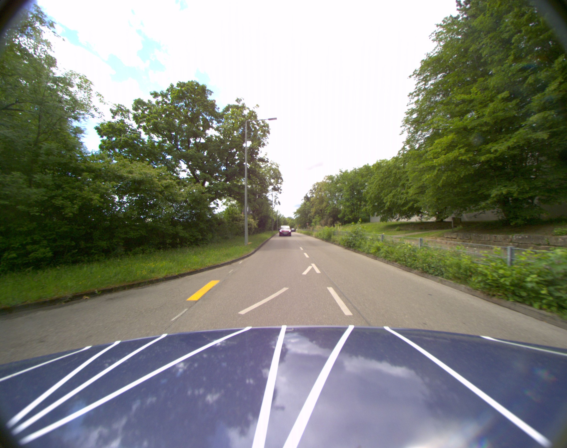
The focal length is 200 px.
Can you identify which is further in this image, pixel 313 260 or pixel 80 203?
pixel 313 260

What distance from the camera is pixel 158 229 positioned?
9.97 meters

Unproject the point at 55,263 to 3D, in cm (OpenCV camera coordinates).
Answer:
(-765, 123, 664)

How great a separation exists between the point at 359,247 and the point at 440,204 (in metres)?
5.27

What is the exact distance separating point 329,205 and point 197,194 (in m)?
41.5

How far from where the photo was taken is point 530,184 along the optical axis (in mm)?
9138

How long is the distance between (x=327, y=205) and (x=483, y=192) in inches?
1834

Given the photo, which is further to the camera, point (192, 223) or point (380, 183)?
point (380, 183)

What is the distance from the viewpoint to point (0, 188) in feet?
15.9

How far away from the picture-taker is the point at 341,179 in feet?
171

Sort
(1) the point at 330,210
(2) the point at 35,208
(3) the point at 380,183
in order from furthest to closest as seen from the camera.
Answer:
(1) the point at 330,210
(3) the point at 380,183
(2) the point at 35,208

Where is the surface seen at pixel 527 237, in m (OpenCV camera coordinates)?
(10.99, 0.52, 9.01)

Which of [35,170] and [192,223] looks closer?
[35,170]

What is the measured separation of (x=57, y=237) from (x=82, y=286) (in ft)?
8.59

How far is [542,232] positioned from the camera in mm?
9102

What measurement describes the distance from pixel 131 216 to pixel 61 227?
1874mm

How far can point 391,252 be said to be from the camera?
796 cm

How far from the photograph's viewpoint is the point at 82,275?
5.76 metres

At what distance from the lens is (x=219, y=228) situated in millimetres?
19421

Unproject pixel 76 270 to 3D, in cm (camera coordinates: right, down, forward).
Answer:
(-668, 144, 640)

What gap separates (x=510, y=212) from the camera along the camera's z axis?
31.3ft

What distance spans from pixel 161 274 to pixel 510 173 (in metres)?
17.9

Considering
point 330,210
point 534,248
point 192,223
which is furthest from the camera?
point 330,210
